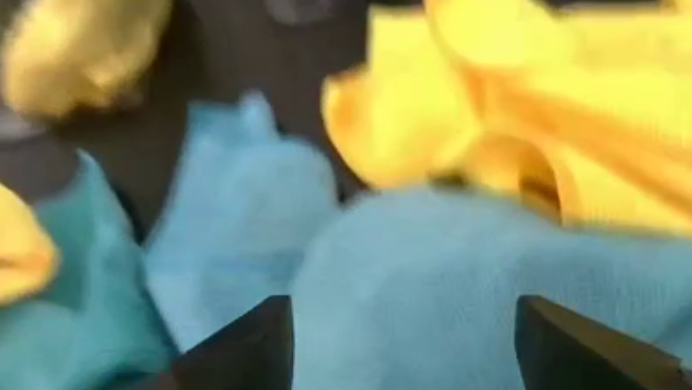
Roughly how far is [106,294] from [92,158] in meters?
0.13

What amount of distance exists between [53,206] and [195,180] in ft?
0.35

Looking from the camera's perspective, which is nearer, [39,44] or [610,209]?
[610,209]

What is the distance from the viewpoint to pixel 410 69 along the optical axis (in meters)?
0.26

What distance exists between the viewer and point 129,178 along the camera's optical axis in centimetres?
35.3

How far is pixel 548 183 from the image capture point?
182 mm

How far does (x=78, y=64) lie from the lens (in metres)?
0.39

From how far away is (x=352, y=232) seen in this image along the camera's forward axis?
17.9cm

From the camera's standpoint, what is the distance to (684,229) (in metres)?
0.16

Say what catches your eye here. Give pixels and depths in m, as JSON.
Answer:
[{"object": "teal towel", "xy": [408, 331], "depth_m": 0.148}]

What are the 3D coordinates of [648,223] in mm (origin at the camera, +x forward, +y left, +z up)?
(164, -89, -9)

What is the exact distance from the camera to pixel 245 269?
22.5cm

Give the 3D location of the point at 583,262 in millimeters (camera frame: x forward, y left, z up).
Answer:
(149, -63, -18)

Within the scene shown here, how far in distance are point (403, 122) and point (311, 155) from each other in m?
0.05

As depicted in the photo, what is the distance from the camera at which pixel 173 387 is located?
6.9 centimetres

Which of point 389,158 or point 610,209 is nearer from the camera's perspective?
point 610,209

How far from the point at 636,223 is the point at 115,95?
1.143ft

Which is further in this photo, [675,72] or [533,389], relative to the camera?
[675,72]
